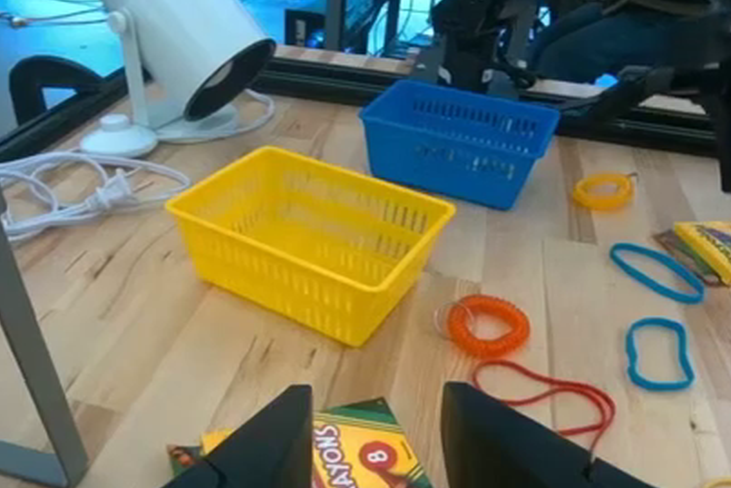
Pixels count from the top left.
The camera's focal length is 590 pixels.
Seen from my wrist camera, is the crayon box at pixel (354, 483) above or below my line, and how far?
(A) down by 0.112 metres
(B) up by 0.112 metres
A
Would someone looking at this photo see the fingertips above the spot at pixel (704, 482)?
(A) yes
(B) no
A
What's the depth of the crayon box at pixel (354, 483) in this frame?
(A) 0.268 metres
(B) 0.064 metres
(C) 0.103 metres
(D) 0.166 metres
A
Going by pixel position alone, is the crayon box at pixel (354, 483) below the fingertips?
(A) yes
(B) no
A
